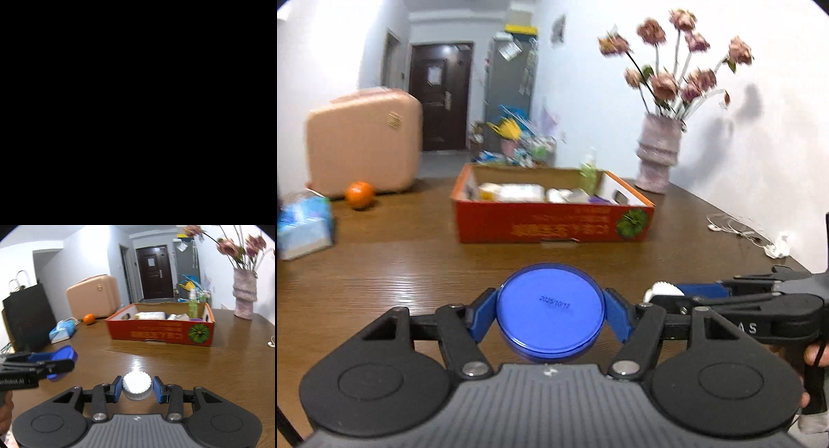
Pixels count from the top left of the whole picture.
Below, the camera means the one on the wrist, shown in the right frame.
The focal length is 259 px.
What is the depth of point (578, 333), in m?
0.124
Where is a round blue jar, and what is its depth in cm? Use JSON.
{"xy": [550, 310], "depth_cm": 13.5}
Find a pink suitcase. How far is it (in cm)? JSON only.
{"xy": [363, 141], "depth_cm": 44.2}
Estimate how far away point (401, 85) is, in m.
3.359
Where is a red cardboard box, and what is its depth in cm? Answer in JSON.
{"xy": [553, 224], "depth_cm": 39.8}
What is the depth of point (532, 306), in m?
0.137
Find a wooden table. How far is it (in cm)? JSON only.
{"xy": [397, 268], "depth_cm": 30.6}
